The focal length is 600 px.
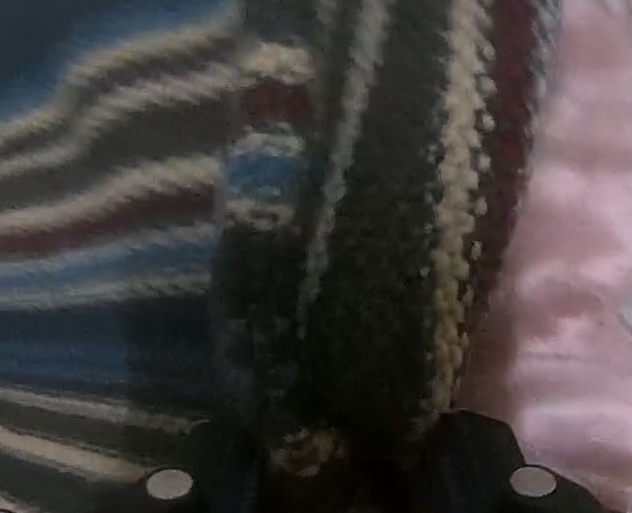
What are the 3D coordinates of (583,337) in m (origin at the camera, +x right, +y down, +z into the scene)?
(0.054, 0.017, 0.110)

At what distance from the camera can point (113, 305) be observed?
162mm

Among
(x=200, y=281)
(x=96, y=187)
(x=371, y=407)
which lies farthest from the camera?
(x=96, y=187)

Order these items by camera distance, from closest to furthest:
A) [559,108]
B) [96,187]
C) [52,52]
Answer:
[559,108] < [96,187] < [52,52]

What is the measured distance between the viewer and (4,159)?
201 mm

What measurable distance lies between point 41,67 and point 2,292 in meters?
0.088

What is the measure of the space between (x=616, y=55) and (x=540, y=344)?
66 millimetres

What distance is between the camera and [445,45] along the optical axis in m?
0.110

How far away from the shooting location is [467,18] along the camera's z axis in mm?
109

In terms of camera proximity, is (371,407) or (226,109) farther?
(226,109)

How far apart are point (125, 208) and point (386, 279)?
90mm

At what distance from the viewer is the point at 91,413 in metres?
0.165

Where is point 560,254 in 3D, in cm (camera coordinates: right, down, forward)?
(5.1, 0.0, 11.6)

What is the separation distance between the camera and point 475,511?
0.074 m

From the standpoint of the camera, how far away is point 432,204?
0.340 ft

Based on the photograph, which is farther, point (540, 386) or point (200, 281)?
point (200, 281)

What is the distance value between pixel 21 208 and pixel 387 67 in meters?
0.139

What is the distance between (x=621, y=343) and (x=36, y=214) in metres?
0.176

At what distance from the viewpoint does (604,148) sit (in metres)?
0.113

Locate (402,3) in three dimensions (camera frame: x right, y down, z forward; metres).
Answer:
(0.019, -0.055, 0.119)

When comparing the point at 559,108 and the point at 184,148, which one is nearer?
the point at 559,108

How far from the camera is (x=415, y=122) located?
110 mm
